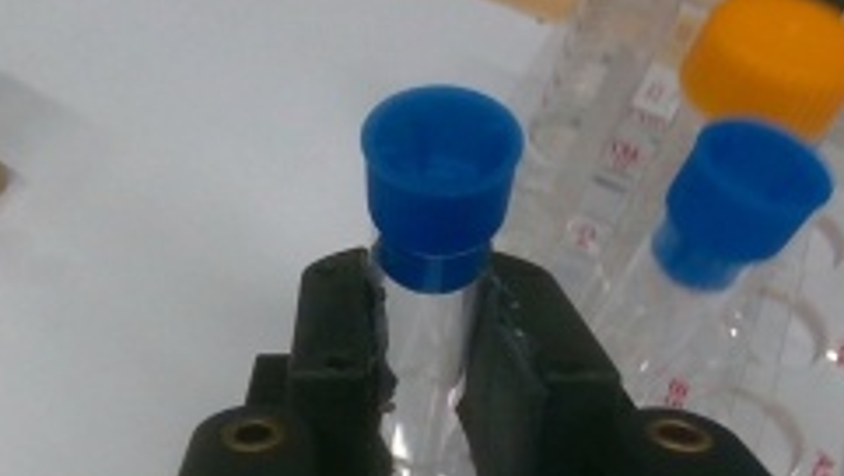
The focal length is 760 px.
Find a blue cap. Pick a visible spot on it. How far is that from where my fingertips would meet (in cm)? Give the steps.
Where the fingertips would meet: at (405, 320), depth ≈ 11.2 cm
Blue cap: at (443, 134), depth ≈ 6.8 cm
Ahead = object depth - fingertip depth = 6.8 - 11.2 = -4.4 cm
Right of the fingertips ≈ 0.0 cm
Down from the fingertips ≈ -1.9 cm
Total distance = √(ahead² + right² + down²) = √((-4.4)² + 0.0² + (-1.9)²) = 4.8 cm
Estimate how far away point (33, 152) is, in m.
0.243
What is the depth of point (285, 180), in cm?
24.2
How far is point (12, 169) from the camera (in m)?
0.238
